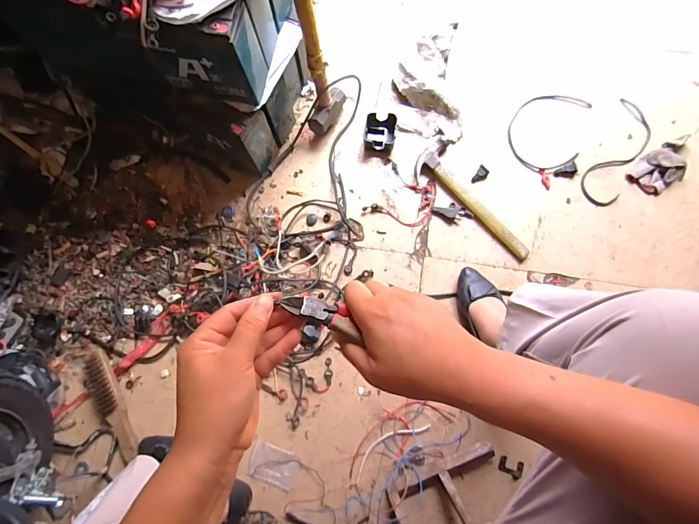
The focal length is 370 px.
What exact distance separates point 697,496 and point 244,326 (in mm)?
317

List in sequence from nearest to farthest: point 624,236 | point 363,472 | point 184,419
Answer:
point 184,419, point 363,472, point 624,236

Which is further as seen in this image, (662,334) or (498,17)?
(498,17)

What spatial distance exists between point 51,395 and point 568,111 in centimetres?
128.5

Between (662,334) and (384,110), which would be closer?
(662,334)

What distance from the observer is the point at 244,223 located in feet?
2.755

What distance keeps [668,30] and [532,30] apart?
0.338 metres

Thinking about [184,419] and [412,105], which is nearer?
[184,419]

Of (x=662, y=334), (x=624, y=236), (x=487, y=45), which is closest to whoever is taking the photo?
(x=662, y=334)

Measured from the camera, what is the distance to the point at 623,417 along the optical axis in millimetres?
256

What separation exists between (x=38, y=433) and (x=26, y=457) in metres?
0.064

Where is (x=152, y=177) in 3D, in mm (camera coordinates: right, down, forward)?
(-456, -196, 867)

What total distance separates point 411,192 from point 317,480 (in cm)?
62.4

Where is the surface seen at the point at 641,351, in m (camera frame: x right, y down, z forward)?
(0.250, 0.076, 0.321)

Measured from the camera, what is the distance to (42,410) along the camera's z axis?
0.663m

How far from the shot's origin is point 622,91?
902mm

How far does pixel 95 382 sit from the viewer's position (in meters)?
0.747

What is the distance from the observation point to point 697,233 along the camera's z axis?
83.3 cm

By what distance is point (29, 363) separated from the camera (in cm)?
72.7

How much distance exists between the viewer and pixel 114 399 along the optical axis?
75.0 cm

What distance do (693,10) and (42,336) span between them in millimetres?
1718

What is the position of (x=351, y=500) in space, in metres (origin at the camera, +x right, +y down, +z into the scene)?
(0.003, 0.454, 0.713)

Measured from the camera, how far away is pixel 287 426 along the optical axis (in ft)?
2.449
